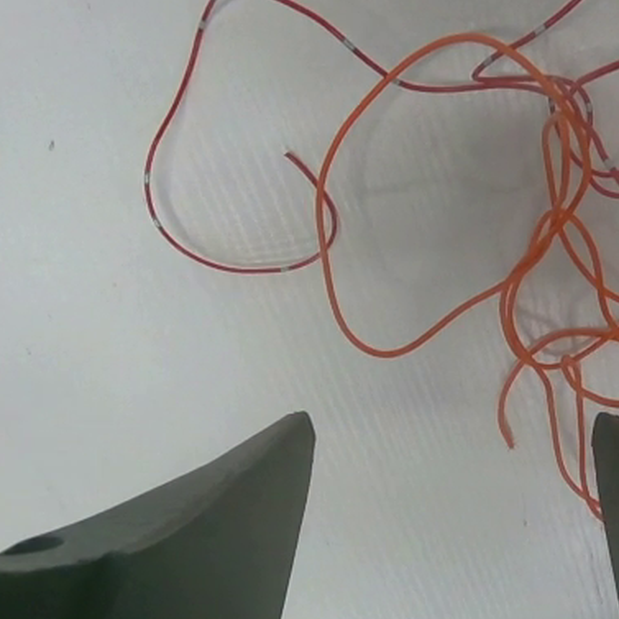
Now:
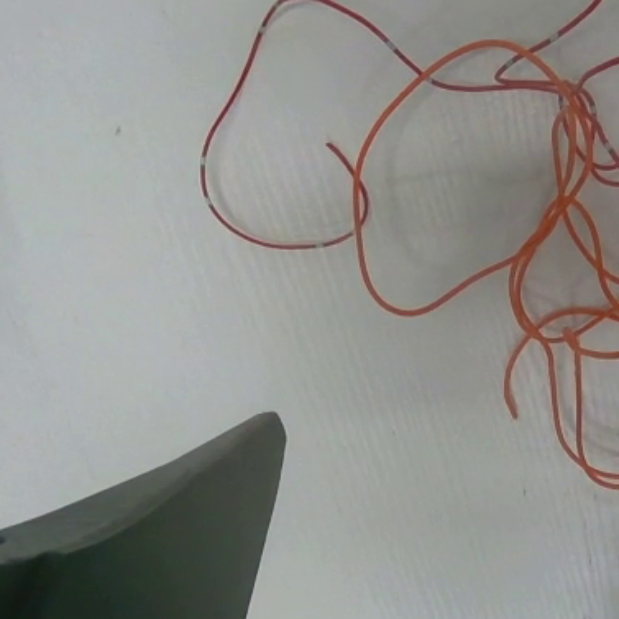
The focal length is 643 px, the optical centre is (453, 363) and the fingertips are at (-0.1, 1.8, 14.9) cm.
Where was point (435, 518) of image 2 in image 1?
[430, 549]
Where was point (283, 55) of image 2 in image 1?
[228, 53]
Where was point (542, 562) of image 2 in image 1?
[546, 593]
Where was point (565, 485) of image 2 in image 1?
[568, 515]
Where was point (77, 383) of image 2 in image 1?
[39, 420]
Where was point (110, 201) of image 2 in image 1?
[51, 223]
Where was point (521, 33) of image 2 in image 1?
[502, 21]
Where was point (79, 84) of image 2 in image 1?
[3, 93]
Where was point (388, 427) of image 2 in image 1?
[374, 458]
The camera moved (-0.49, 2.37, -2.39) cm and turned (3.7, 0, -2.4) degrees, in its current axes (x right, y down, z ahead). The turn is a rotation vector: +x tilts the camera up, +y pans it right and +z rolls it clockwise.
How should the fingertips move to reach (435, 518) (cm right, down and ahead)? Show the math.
In image 1: (430, 549)
Lens distortion: small
Corrected for the turn = (430, 549) rotated by (-3.7, 0, 2.4) degrees = (421, 594)
Disparity in y = 594 - 518 = 76 px
Pixels from centre = 594 - 363 = 231 px
Depth = (focal length × move down - pixels from centre × move ahead) / disparity = (643 × 2.37 - 231 × (-2.39)) / 76 = (1523.91 - (-552.09)) / 76 = 2076 / 76 = 27.3 cm
Right of the camera = (x - centre x) × depth / focal length = (435 - 453) × 27.3 / 643 = -0.8 cm
Down from the camera = (y - centre y) × depth / focal length = (518 - 363) × 27.3 / 643 = 6.6 cm
From the fingertips = (right, down, depth) - fingertips = (-0.8, 6.6, 27.3) - (-0.1, 1.8, 14.9) = (-0.7, 4.8, 12.4) cm
Between the fingers? no
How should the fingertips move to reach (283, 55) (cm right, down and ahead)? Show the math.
In image 1: (228, 53)
Lens distortion: small
Corrected for the turn = (228, 53) rotated by (-3.7, 0, 2.4) degrees = (246, 94)
Disparity in y = 94 - 55 = 39 px
Pixels from centre = 94 - 363 = -269 px
Depth = (focal length × move down - pixels from centre × move ahead) / disparity = (643 × 2.37 - (-269) × (-2.39)) / 39 = (1523.91 - 642.91) / 39 = 881 / 39 = 22.6 cm
Right of the camera = (x - centre x) × depth / focal length = (283 - 453) × 22.6 / 643 = -6.0 cm
Down from the camera = (y - centre y) × depth / focal length = (55 - 363) × 22.6 / 643 = -10.8 cm
From the fingertips = (right, down, depth) - fingertips = (-6.0, -10.8, 22.6) - (-0.1, 1.8, 14.9) = (-5.9, -12.6, 7.7) cm
Between the fingers? no
